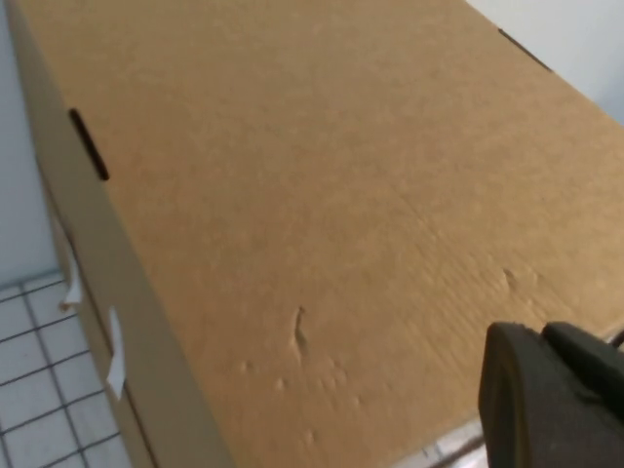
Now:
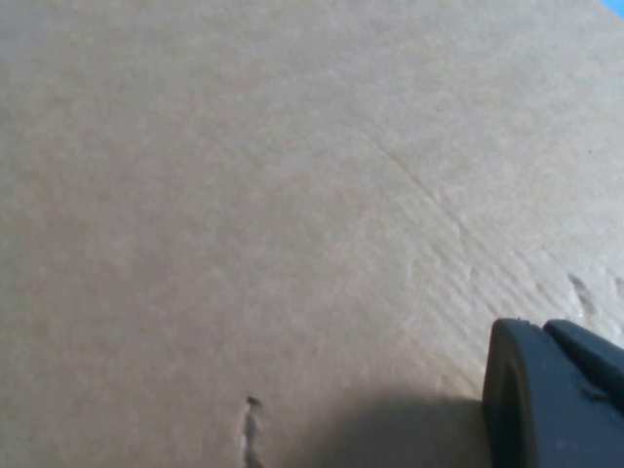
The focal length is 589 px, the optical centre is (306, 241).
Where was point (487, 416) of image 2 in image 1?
on the gripper
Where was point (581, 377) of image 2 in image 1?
on the gripper
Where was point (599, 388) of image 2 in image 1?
on the gripper
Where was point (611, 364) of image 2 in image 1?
on the gripper
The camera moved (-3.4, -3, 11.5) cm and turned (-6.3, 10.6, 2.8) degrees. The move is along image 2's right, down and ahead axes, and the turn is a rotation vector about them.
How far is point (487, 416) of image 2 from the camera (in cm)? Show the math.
In image 1: it moves with the camera, so can't triangulate
Depth: about 11.8 cm
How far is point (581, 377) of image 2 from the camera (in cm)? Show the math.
In image 1: it moves with the camera, so can't triangulate
Depth: about 9.3 cm
